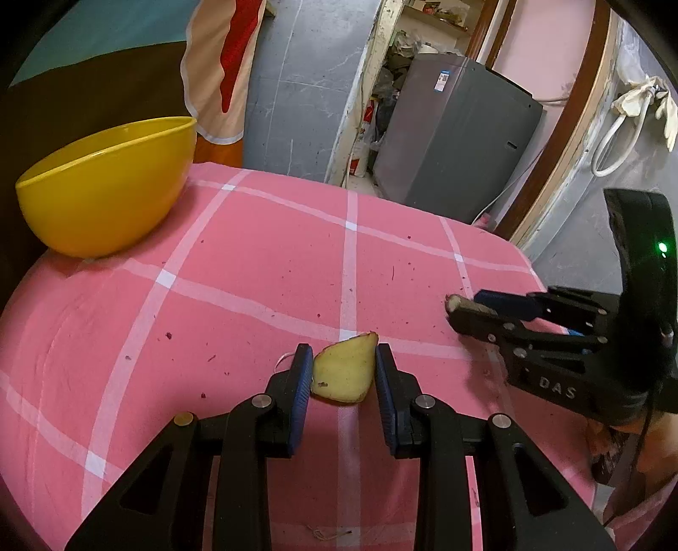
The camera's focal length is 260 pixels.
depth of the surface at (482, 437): 2.4 inches
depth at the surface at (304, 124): 19.8 inches
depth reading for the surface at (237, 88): 11.7 inches
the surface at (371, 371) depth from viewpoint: 4.4 inches
